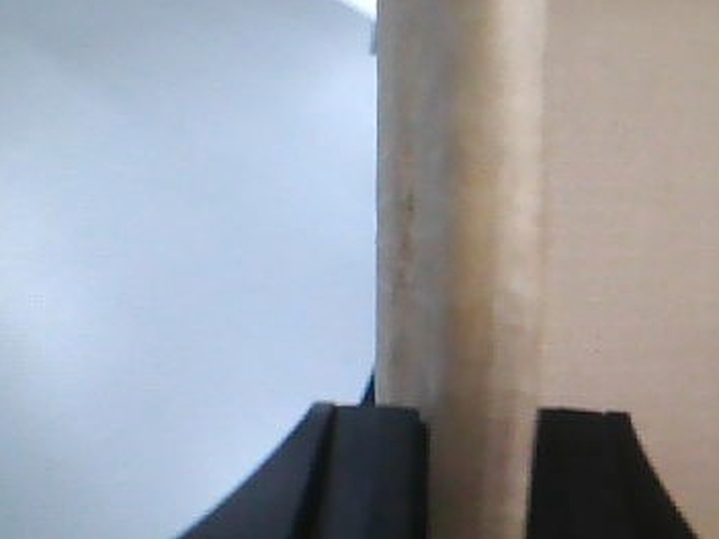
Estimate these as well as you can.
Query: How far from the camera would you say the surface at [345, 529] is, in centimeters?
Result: 9.0 centimeters
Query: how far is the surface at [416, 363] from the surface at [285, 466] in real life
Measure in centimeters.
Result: 1.7 centimeters
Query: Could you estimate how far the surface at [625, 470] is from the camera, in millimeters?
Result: 97 millimeters
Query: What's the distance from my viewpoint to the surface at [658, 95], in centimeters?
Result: 32.4 centimeters
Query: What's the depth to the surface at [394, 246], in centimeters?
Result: 11.9 centimeters
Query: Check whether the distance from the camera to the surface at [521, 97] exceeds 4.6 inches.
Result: no
